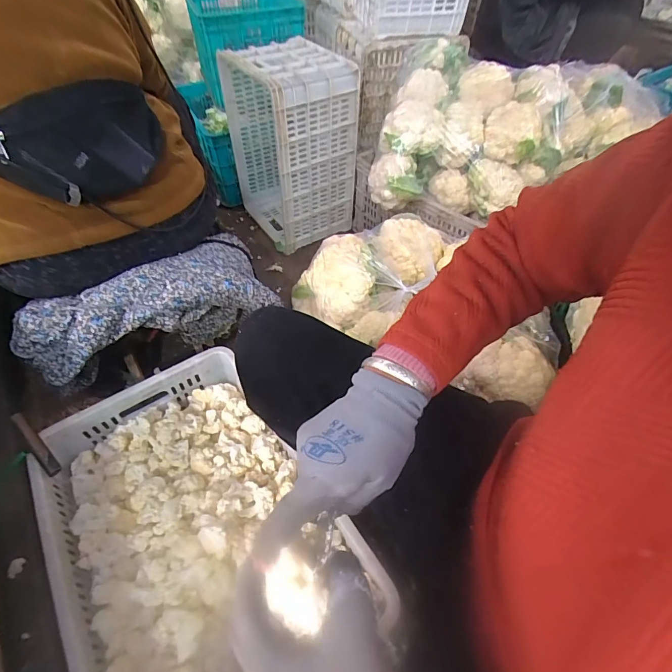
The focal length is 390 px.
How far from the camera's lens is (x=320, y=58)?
1072mm

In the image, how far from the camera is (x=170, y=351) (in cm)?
105.3

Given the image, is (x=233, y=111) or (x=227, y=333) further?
(x=233, y=111)

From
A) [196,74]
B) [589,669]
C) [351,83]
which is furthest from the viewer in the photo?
[196,74]

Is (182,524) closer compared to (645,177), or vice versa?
(645,177)

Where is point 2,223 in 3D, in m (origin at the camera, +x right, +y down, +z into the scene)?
(-0.513, -0.173, 0.582)

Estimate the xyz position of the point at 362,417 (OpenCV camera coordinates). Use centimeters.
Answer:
(1.9, 6.2, 29.7)

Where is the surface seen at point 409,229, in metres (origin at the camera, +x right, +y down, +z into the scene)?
(0.144, -0.213, 0.794)

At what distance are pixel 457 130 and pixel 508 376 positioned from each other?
2.182ft

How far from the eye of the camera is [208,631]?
1.528ft

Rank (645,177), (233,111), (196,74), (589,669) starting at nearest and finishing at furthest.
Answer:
(589,669)
(645,177)
(233,111)
(196,74)

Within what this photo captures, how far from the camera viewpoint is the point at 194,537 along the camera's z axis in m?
0.503

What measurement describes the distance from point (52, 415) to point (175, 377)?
1.236 ft

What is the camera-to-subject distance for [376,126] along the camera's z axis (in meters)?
1.321

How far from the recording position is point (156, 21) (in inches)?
76.54

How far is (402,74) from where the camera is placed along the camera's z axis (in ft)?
3.903

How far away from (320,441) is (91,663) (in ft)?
1.485

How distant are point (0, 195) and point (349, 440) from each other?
2.114ft

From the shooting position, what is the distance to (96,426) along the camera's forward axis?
26.05 inches

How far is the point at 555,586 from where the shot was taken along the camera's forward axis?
0.170m

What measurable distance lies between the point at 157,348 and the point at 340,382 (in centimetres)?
75.2

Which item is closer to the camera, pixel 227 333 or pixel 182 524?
pixel 182 524

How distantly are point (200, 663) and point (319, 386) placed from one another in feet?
1.160
